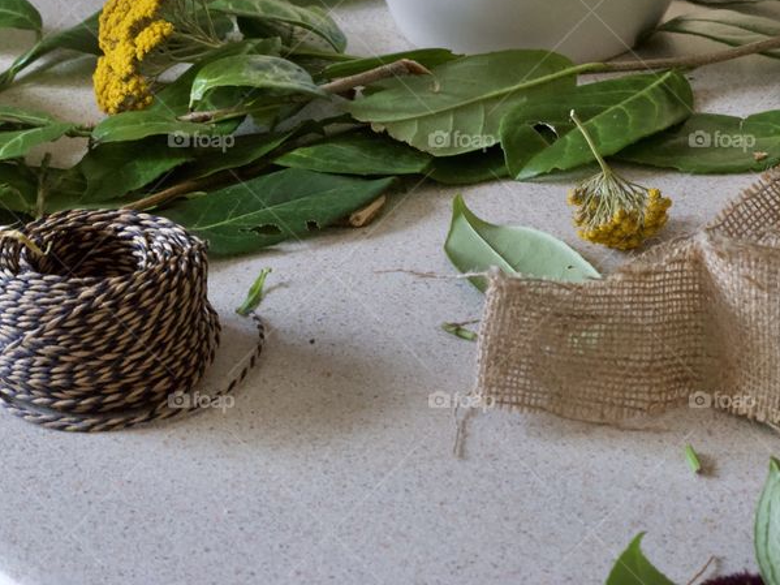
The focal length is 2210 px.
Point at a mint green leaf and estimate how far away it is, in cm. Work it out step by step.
Pixel: (272, 207)
Edge pixels: (166, 215), (390, 184)
Size in the image = sqrt((390 - 166)^2 + (215 - 184)^2) = 226 px
Actual size ≈ 6.5 cm
Depth = focal length * actual size / size in the image = 2210 * 6.5 / 226 = 63.6 cm
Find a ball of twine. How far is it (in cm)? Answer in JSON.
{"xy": [97, 319], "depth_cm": 54.9}
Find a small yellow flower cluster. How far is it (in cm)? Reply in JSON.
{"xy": [143, 24], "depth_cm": 67.3}
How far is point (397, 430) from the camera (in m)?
0.57
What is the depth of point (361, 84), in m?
0.69
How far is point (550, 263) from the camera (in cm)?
61.0
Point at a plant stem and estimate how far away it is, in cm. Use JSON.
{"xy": [716, 56], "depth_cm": 71.2}
